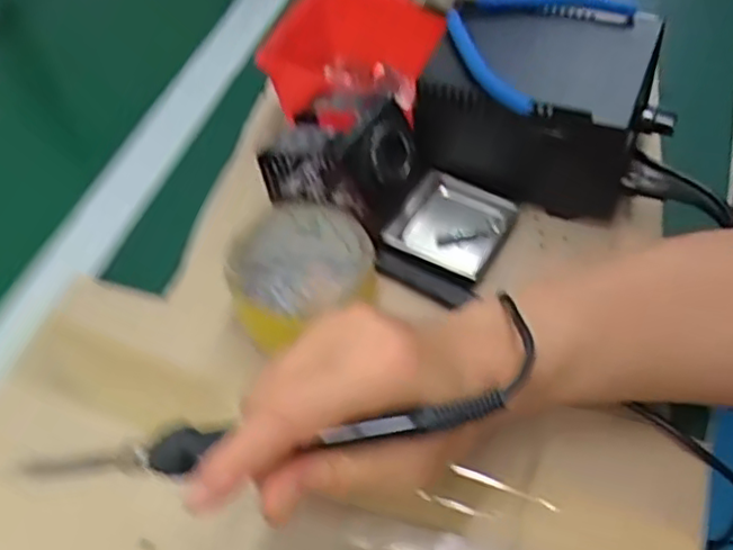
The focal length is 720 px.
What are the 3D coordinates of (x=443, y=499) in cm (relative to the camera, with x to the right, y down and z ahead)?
(4.1, 12.0, 37.6)

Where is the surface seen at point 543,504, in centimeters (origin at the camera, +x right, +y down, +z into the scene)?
(9.4, 12.2, 37.1)

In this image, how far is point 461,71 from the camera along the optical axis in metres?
0.469

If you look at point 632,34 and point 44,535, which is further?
point 632,34

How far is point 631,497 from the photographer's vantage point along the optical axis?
37.1 cm

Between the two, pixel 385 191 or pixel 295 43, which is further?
pixel 295 43

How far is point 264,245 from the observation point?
0.477 metres

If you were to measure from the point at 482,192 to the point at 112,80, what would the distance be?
478 mm

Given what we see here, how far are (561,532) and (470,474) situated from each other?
2.19 inches

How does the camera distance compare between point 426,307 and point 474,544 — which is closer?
point 474,544

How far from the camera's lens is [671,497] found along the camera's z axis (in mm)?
371

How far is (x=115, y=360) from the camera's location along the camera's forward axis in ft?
1.444

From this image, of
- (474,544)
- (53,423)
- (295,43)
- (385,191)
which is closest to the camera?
(474,544)

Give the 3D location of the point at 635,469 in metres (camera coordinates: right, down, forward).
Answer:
(0.146, 0.106, 0.378)

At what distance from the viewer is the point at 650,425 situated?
0.389 meters

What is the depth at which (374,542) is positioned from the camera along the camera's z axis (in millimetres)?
366

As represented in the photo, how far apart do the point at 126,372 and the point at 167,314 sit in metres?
0.045

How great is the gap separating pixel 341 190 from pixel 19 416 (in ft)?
0.796

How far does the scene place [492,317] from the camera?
1.183 ft

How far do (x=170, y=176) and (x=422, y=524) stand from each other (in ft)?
0.979

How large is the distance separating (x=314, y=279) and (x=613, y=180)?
0.668ft

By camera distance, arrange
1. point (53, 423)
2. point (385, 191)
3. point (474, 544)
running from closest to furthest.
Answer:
1. point (474, 544)
2. point (53, 423)
3. point (385, 191)

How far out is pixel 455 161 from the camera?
49.9 centimetres
